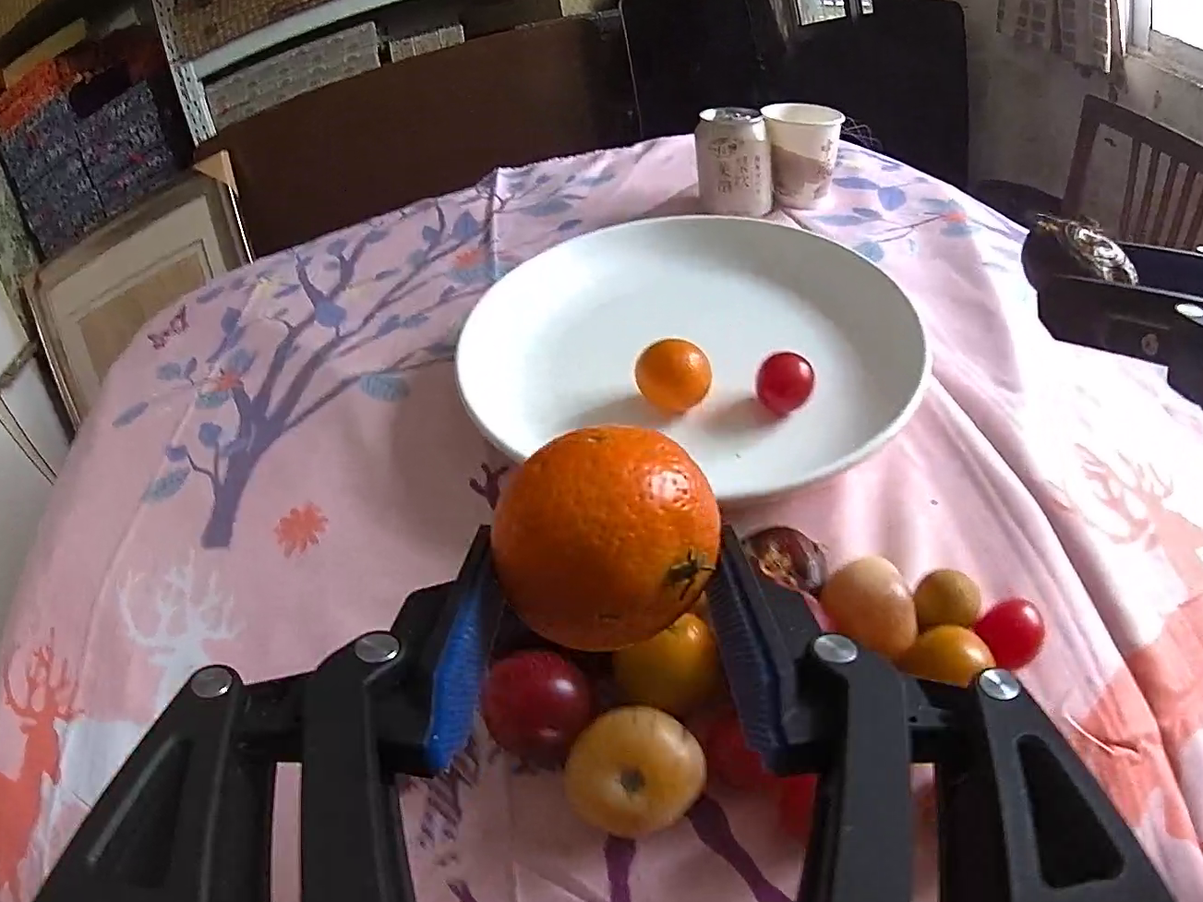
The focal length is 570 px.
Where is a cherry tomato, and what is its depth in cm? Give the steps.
Location: (786, 382)
Edge pixels: (763, 361), (805, 402)
Size in pixels = sqrt((805 - 763)^2 + (402 - 361)^2) = 59 px
Actual size ≈ 2.9 cm
Depth = focal length * actual size / size in pixels = 570 * 2.9 / 59 = 28.0 cm
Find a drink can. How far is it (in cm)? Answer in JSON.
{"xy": [735, 161], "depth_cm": 42.2}
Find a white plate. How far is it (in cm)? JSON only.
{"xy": [872, 311], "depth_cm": 30.7}
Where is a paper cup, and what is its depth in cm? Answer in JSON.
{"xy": [804, 154], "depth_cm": 42.7}
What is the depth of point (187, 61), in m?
0.772
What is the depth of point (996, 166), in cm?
123.4
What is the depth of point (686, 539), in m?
0.097
